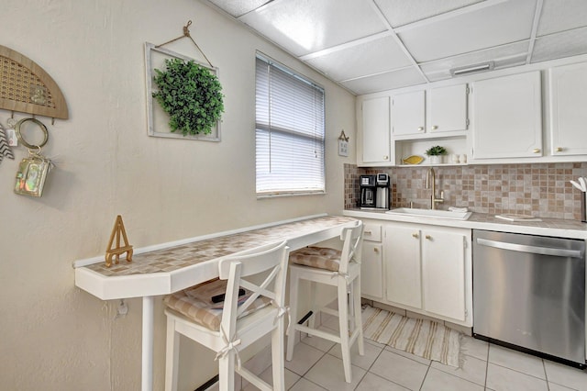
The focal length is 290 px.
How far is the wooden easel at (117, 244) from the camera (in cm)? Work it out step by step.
Opposite edges: (118, 214), (110, 266)
Physical span ≈ 22.2 cm
Apparent span = √((118 − 110)² + (266 − 214)²) = 53 px
Depth = focal length × physical span / apparent span = 290 × 22.2 / 53 = 121.5 cm
